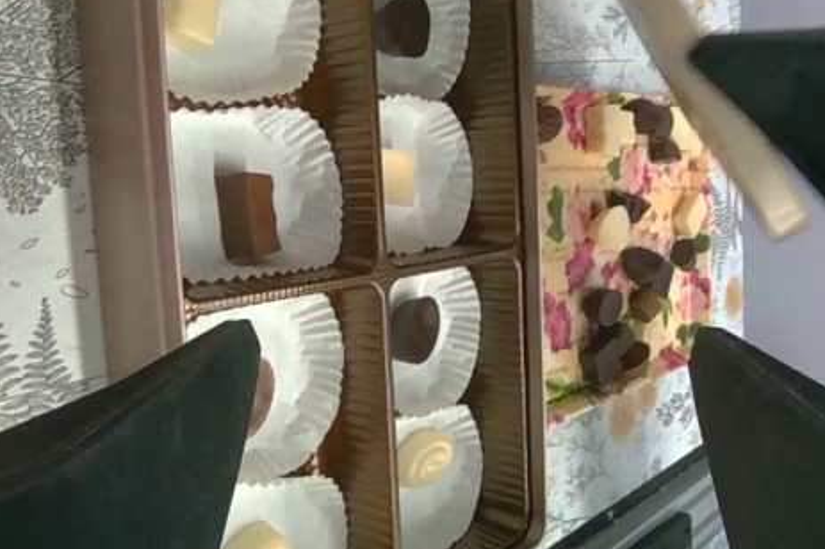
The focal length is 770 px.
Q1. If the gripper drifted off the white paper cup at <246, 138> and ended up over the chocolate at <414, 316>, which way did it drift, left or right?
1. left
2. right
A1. 2

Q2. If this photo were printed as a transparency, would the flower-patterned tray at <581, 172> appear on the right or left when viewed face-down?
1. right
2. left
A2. 2

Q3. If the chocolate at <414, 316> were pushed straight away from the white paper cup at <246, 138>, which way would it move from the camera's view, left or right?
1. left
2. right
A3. 2

